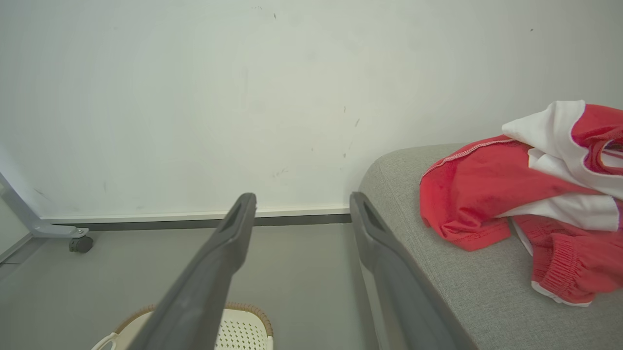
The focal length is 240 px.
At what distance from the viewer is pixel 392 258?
7.5 centimetres

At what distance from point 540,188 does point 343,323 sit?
473 mm

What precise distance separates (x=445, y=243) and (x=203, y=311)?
11.72 inches

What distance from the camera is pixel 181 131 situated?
25.12 inches

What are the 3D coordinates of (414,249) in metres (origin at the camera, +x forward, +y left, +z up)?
(0.312, -0.137, -0.074)

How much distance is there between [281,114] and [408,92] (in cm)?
31.7

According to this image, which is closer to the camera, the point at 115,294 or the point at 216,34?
the point at 216,34

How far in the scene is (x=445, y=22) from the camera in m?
0.482

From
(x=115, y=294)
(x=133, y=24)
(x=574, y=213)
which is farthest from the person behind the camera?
(x=115, y=294)

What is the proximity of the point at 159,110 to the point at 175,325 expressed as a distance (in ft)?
2.316

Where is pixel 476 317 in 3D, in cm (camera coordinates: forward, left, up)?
(22.0, -15.8, -12.0)

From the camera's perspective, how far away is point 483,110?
1.911 ft

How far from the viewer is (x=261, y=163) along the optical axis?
2.249 ft

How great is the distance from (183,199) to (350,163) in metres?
0.548

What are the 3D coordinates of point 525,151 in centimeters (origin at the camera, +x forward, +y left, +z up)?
(25.6, -24.0, 4.6)

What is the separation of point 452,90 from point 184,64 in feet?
2.103

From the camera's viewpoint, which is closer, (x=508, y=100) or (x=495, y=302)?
(x=495, y=302)

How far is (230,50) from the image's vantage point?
52.8 cm

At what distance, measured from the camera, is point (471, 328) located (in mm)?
216

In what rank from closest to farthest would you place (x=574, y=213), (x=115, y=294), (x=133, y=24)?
(x=574, y=213) → (x=133, y=24) → (x=115, y=294)

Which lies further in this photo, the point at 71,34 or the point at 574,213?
the point at 71,34

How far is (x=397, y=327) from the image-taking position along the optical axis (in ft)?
0.203

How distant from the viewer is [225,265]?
0.080 m
